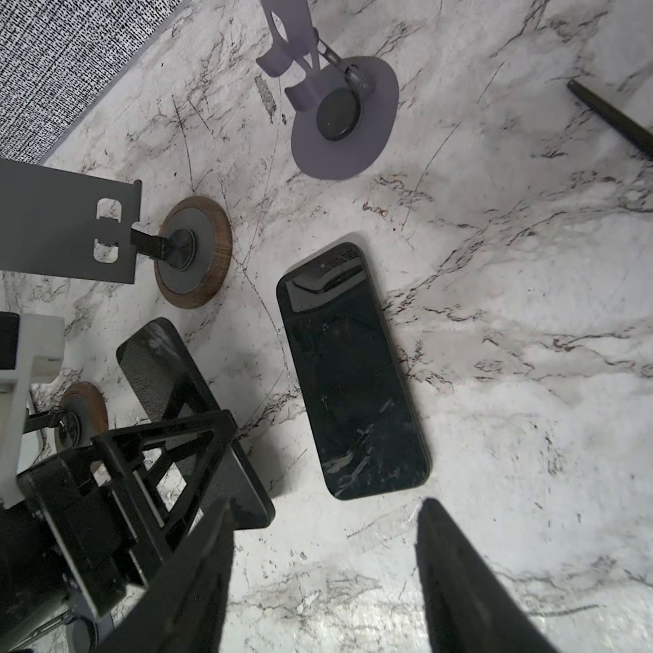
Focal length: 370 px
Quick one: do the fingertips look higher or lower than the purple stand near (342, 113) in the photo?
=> lower
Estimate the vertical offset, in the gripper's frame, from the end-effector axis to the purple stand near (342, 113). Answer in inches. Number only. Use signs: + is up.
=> 3.5
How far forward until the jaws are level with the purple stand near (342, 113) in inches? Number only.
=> 8.9
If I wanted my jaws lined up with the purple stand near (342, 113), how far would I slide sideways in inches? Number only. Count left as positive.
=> -0.7
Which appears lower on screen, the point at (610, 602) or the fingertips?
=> the point at (610, 602)
